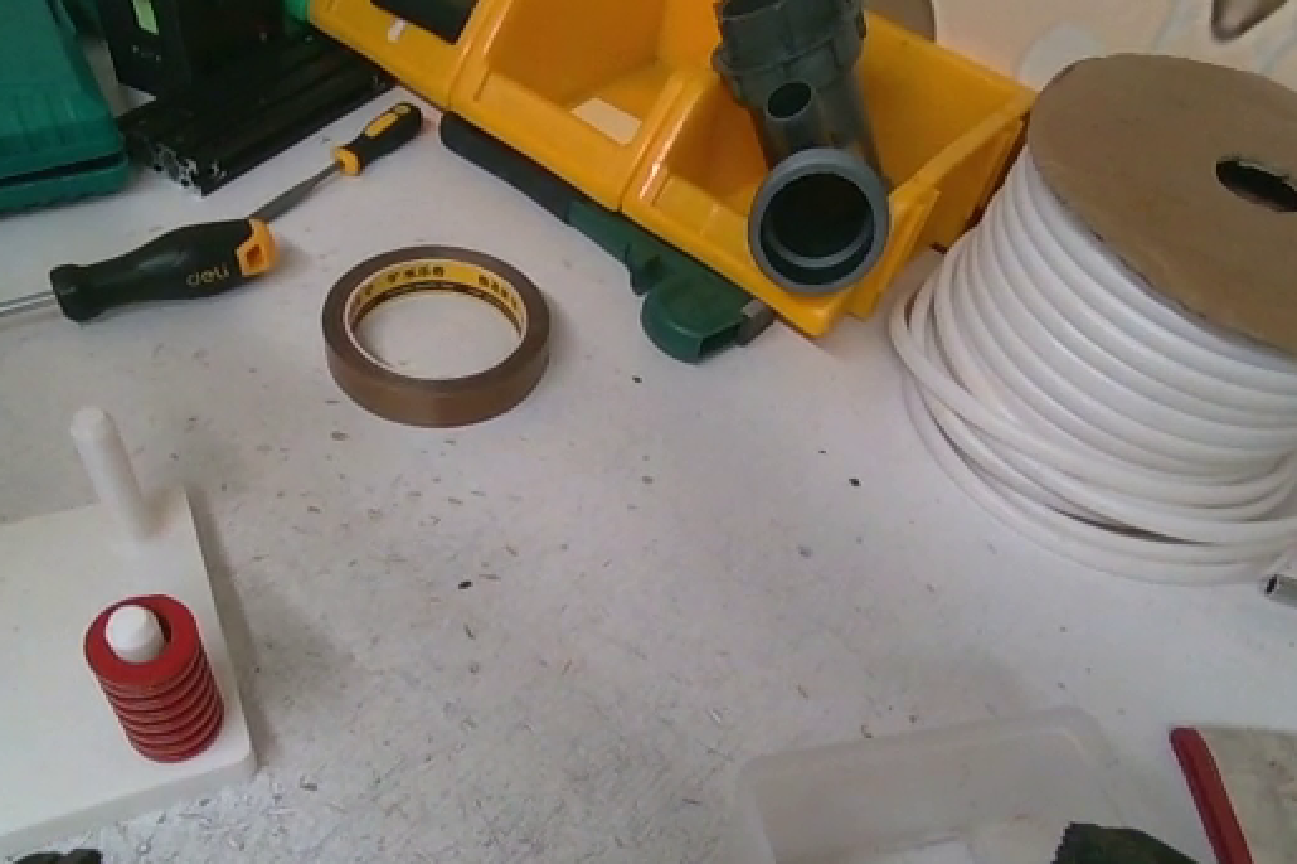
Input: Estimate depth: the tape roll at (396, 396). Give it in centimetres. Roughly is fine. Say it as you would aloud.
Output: forty centimetres
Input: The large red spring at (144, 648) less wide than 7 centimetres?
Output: yes
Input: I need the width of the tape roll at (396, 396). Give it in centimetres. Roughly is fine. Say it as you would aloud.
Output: nine centimetres
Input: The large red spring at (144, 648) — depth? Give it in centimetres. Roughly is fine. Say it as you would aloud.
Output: twenty-seven centimetres
